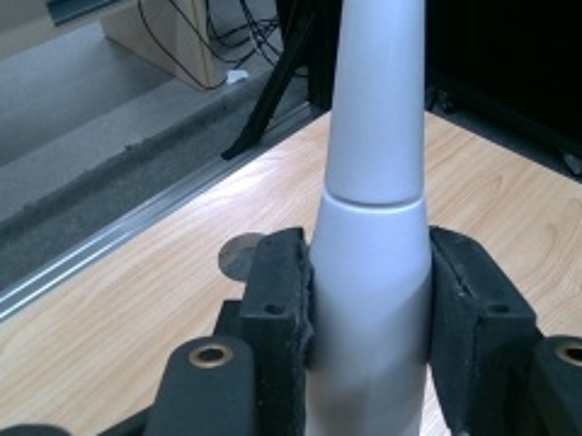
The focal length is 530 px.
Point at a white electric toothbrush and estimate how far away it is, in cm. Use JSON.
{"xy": [369, 245], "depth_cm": 8.7}
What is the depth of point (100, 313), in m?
0.38
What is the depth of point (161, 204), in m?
1.29
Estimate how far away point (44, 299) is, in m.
0.39
